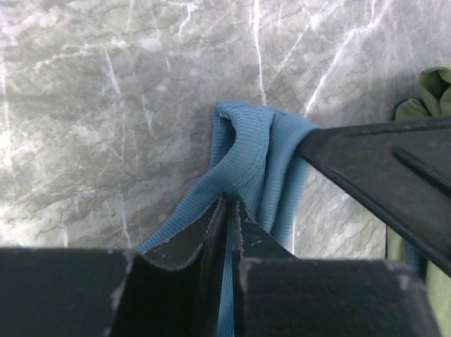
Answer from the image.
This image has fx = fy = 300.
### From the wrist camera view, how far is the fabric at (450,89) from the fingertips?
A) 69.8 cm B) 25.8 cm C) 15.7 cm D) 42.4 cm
C)

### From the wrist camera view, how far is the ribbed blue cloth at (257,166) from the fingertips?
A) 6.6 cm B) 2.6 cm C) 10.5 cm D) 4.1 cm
B)

